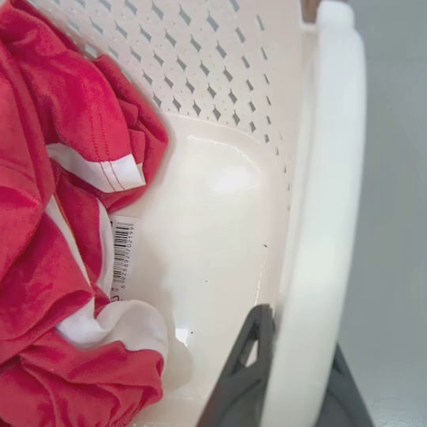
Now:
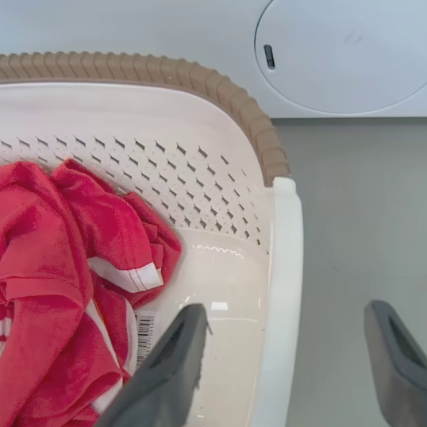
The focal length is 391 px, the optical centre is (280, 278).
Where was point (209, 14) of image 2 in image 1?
out of view
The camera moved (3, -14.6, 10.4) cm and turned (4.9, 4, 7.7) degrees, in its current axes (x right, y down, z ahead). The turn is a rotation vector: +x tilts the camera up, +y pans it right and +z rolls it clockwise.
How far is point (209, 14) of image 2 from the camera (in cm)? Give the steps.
Same point in image 1: out of view, so can't triangulate
Estimated depth ~ 22.6 cm
